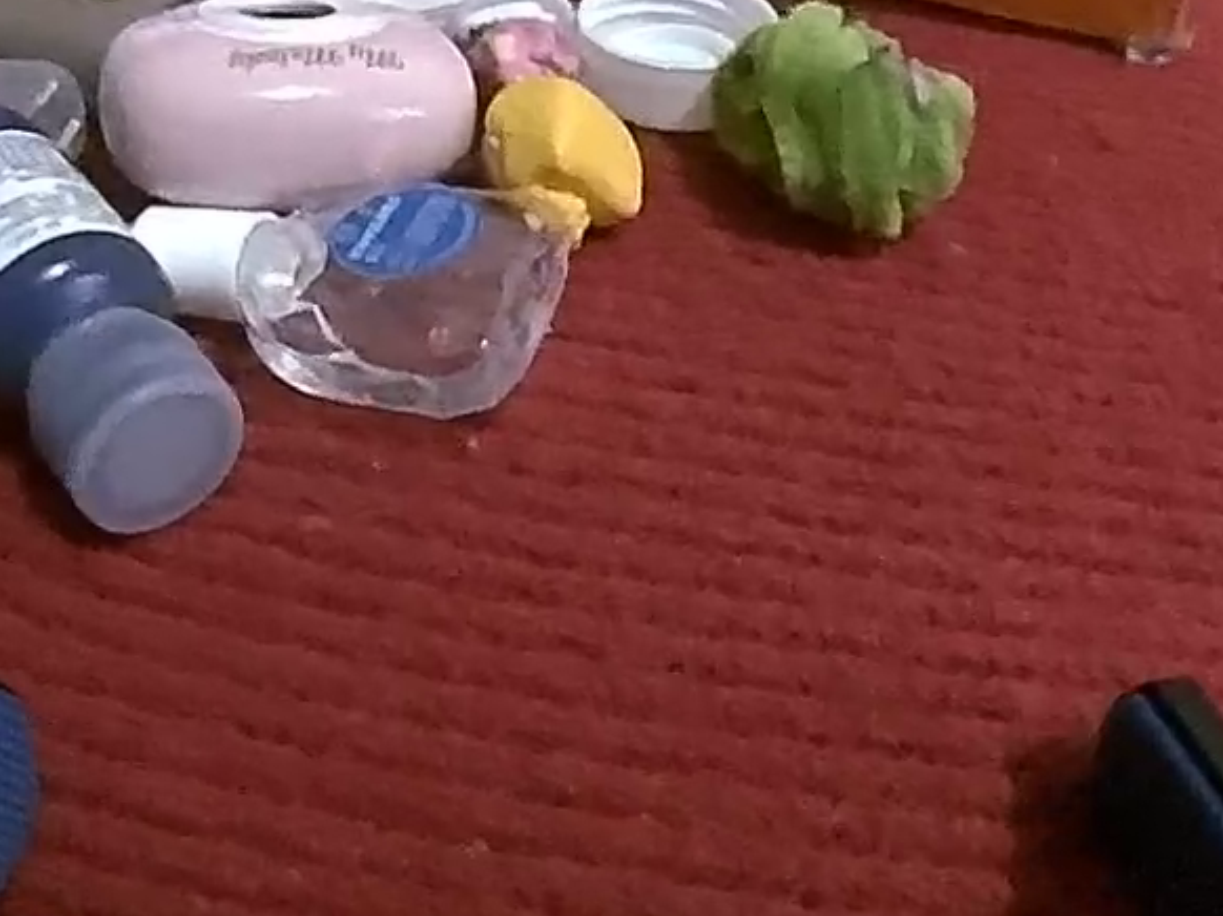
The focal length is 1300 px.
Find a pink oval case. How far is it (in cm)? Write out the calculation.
Position in the image: (291, 103)
Endpoints: (97, 90), (477, 110)
Apparent size = sqrt((477 - 97)^2 + (110 - 90)^2) = 381 px
Actual size: about 5.1 cm
Depth = focal length * actual size / apparent size = 1300 * 5.1 / 381 = 17.4 cm
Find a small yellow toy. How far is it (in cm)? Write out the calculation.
Position in the image: (564, 156)
Endpoints: (485, 118), (643, 177)
Apparent size = sqrt((643 - 485)^2 + (177 - 118)^2) = 169 px
Actual size: about 2.2 cm
Depth = focal length * actual size / apparent size = 1300 * 2.2 / 169 = 16.9 cm
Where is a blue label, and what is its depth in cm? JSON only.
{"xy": [404, 232], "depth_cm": 14.8}
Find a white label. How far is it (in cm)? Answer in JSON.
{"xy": [22, 200], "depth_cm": 13.9}
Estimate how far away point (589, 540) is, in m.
0.136
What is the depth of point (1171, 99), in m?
0.211
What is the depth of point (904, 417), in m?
0.150
